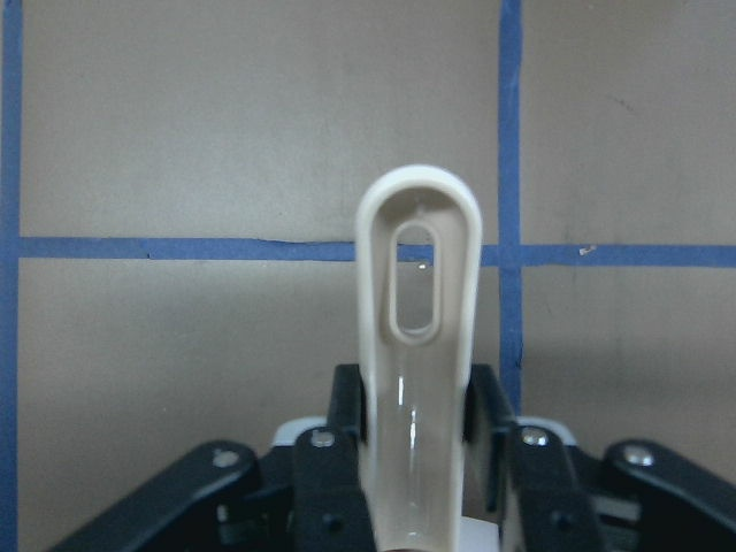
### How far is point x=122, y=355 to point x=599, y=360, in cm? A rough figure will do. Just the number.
22

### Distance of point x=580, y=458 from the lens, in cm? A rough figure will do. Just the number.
11

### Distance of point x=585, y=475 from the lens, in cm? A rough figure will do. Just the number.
11

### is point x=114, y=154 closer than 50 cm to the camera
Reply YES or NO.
YES.

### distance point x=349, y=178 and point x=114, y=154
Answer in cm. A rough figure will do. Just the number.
11

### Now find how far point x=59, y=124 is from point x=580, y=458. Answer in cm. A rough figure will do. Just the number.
27

